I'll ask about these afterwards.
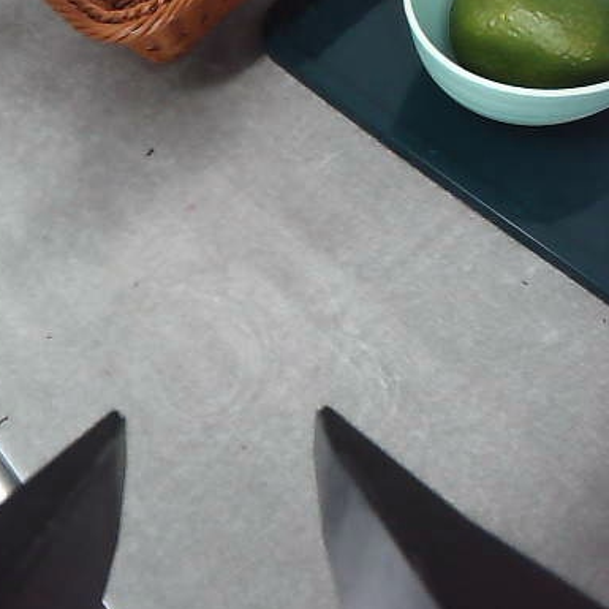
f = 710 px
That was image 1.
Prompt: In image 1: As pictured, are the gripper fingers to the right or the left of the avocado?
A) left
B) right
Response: A) left

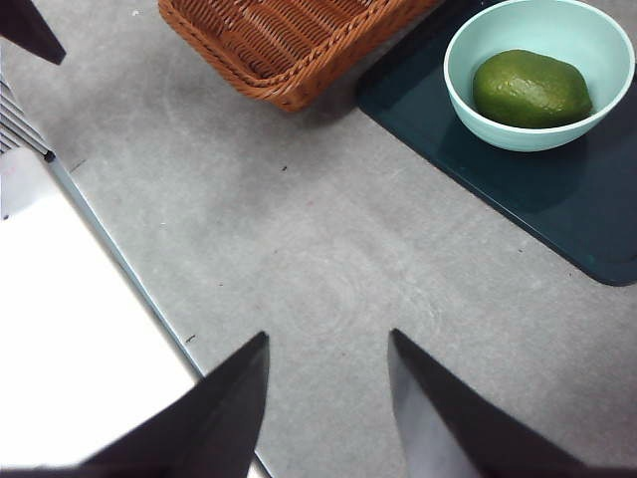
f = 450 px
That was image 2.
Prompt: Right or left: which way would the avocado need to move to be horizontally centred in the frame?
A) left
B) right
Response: A) left

